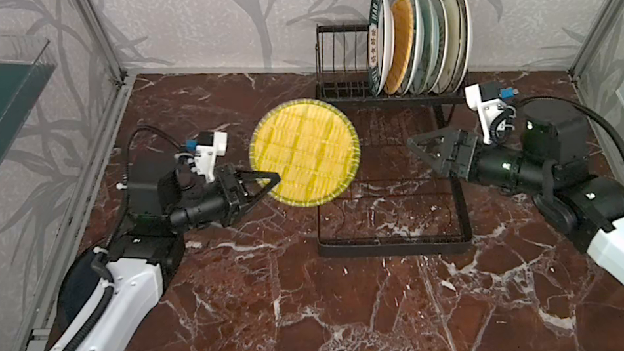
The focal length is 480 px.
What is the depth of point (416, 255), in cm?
93.6
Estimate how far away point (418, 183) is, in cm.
104.1
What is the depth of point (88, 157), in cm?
114.6
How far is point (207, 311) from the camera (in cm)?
86.7
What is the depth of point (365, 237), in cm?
95.8
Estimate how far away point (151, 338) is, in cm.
84.2
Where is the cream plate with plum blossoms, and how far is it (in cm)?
(459, 21), 79.2 cm
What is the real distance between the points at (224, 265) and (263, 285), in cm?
8.7
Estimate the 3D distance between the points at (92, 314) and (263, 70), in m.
0.851
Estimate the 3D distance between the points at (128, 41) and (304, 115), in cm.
63.6
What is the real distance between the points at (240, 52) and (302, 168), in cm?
55.5
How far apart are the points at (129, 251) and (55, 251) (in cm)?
50.4
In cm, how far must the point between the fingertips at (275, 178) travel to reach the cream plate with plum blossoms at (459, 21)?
39.4
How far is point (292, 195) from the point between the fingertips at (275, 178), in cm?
3.8
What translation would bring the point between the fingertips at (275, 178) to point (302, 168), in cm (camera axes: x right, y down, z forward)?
4.3, -1.5, 1.4
